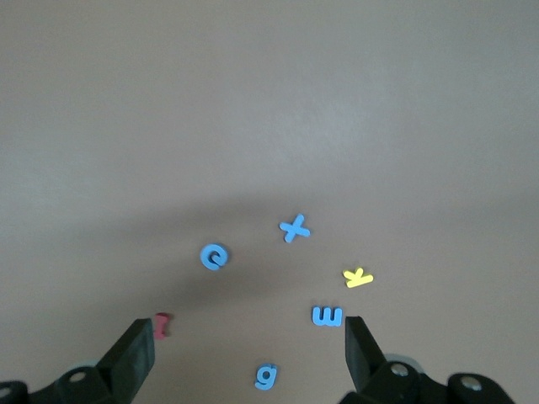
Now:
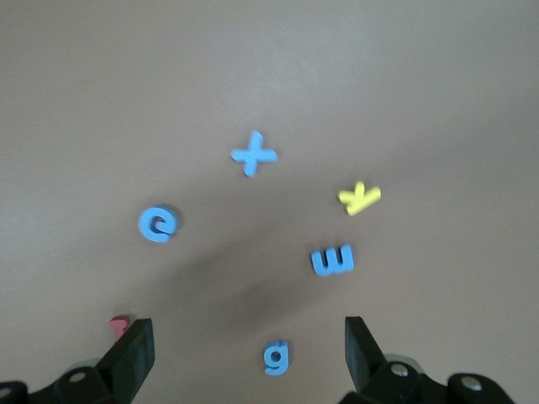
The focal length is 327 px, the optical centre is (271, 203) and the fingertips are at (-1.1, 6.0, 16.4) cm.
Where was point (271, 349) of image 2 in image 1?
[264, 369]
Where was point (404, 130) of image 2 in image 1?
[399, 240]
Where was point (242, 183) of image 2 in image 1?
[280, 245]
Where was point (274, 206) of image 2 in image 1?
[297, 267]
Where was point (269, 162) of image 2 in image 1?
[303, 236]
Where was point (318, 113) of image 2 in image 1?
[345, 213]
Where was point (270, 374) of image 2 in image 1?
[258, 387]
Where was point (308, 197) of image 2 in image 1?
[322, 267]
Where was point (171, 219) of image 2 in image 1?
[224, 256]
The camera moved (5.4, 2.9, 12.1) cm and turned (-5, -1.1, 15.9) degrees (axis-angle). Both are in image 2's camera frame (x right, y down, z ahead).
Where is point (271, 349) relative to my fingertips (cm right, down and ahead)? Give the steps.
In image 1: (264, 369)
Lens distortion: small
Corrected for the turn = (264, 369) rotated by (5, 1.1, -15.9) degrees = (311, 330)
Shift in x = 311 - 271 = 40 px
Pixels from centre = 311 - 271 = 40 px
Depth = (focal length * move right - pixels from centre * move ahead) / shift = (327 * 5.4 - 40 * 12.1) / 40 = (1765.8 - 484) / 40 = 1281.8 / 40 = 32.0 cm
Right of the camera ≈ 0.1 cm
Down from the camera ≈ 14.4 cm
Offset = (right, down, depth) - fingertips = (0.1, 14.4, 32.0) - (-1.1, 6.0, 16.4) = (1.2, 8.4, 15.6) cm
Between the fingers? no
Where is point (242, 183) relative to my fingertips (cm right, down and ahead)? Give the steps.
In image 1: (280, 245)
Lens distortion: small
Corrected for the turn = (280, 245) rotated by (5, 1.1, -15.9) degrees = (293, 212)
Shift in x = 293 - 242 = 51 px
Pixels from centre = 293 - 271 = 22 px
Depth = (focal length * move right - pixels from centre * move ahead) / shift = (327 * 5.4 - 22 * 12.1) / 51 = (1765.8 - 266.2) / 51 = 1499.6 / 51 = 29.4 cm
Right of the camera = (x - centre x) * depth / focal length = (242 - 271) * 29.4 / 327 = -2.6 cm
Down from the camera = (y - centre y) * depth / focal length = (183 - 203) * 29.4 / 327 = -1.8 cm
Offset = (right, down, depth) - fingertips = (-2.6, -1.8, 29.4) - (-1.1, 6.0, 16.4) = (-1.5, -7.8, 13.0) cm
Between the fingers? no
